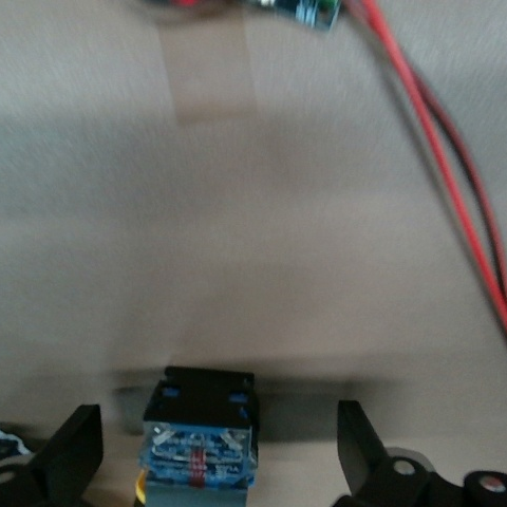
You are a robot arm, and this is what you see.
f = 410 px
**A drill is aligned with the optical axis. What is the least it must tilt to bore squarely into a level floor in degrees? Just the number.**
18

